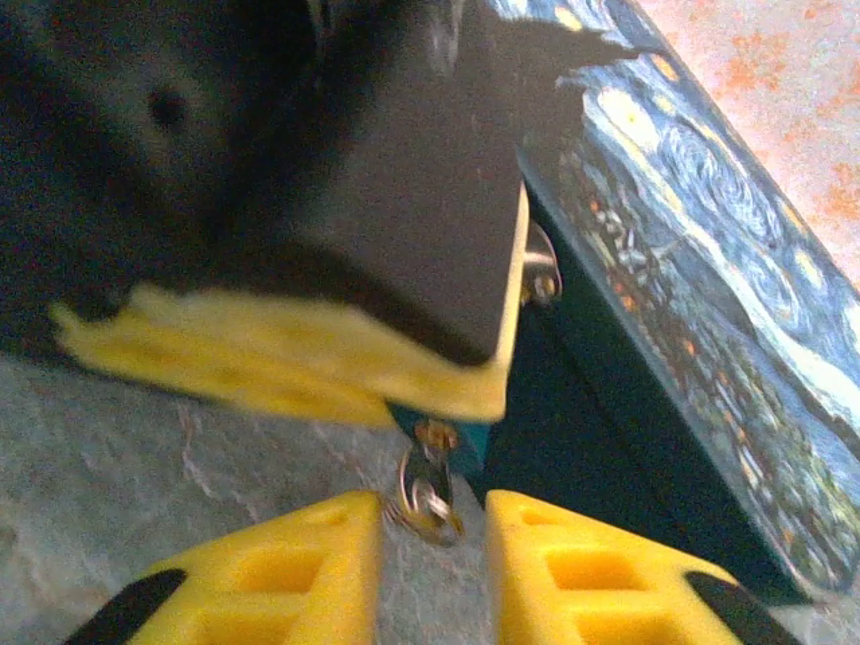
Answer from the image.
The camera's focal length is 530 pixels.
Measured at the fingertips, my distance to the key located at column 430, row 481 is 8mm.
